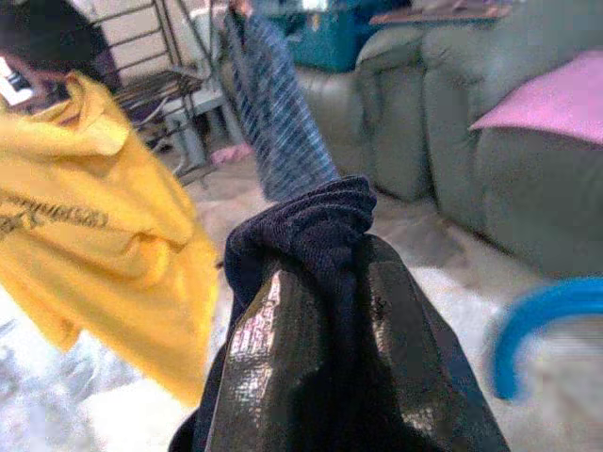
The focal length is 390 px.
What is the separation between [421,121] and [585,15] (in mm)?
431

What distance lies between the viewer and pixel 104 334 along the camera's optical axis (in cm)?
52.4

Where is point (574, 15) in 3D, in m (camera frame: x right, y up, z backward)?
(0.633, 0.490, -0.878)

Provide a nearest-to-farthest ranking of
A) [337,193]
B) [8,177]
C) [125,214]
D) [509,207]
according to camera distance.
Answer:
[337,193] < [8,177] < [125,214] < [509,207]

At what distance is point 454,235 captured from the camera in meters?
1.12

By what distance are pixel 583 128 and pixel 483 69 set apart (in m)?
0.24

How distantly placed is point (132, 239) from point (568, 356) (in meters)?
0.90

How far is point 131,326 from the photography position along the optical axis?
0.56 m

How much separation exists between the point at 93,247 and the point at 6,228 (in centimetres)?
10.2

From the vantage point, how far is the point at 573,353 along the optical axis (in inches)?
31.92

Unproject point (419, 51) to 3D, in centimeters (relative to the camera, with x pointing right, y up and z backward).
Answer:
(28.0, 41.8, -90.5)

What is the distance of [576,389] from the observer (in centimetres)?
75.8

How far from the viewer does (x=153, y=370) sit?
0.58m

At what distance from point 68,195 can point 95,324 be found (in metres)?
0.18

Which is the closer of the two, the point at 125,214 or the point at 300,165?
the point at 125,214

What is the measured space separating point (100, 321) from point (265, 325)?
1.804ft

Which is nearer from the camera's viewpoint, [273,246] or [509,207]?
[273,246]

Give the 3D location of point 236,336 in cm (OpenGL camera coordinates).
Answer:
(-1.1, -1.8, -6.2)

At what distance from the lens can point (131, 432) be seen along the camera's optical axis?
0.87m

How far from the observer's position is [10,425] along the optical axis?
95.5 cm

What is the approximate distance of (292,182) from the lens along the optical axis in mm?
754

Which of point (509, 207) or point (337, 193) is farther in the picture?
point (509, 207)

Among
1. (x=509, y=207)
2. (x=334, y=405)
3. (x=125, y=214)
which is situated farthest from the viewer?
(x=509, y=207)
